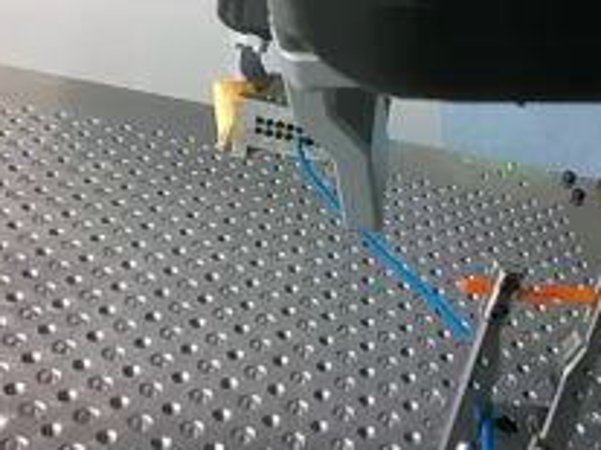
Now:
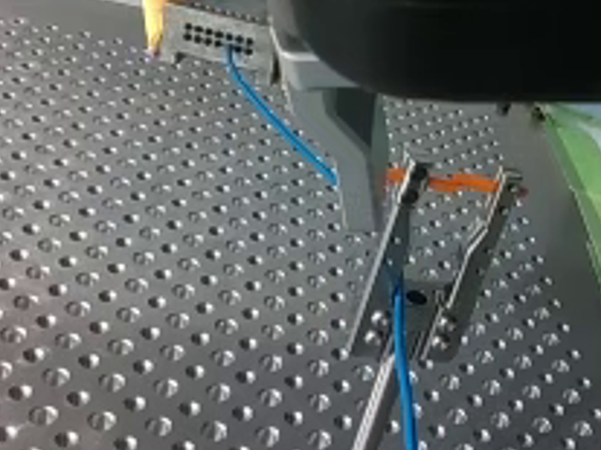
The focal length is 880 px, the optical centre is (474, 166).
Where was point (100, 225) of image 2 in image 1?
[165, 330]
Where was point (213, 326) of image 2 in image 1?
[280, 441]
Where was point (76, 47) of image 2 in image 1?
[149, 146]
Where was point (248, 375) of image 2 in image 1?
out of view
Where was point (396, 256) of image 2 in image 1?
[483, 379]
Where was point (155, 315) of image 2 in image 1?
[219, 429]
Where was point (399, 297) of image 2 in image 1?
[486, 426]
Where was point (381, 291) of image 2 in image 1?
[467, 419]
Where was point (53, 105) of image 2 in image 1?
[123, 205]
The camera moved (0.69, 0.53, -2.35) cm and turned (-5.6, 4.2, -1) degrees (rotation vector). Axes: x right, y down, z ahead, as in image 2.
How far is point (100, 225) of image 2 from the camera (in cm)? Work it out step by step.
Same point in image 1: (165, 330)
Lens distortion: small
With the camera's turn undone = (165, 330) rotated by (5.6, -4.2, 1) degrees = (93, 240)
Disparity in y = 240 − 225 = 15 px
Pixels from centre = 240 − 166 = 74 px
Depth = (focal length × move down − pixels from centre × move ahead) / disparity = (880 × 0.53 − 74 × (-2.35)) / 15 = (466.4 − (-173.9)) / 15 = 640.3 / 15 = 42.7 cm
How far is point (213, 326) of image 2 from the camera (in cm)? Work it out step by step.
Same point in image 1: (280, 441)
Lens distortion: small
With the camera's turn undone = (280, 441) rotated by (5.6, -4.2, 1) degrees = (213, 349)
Disparity in y = 349 − 326 = 23 px
Pixels from centre = 349 − 166 = 183 px
Depth = (focal length × move down − pixels from centre × move ahead) / disparity = (880 × 0.53 − 183 × (-2.35)) / 23 = (466.4 − (-430.05)) / 23 = 896.45 / 23 = 39.0 cm
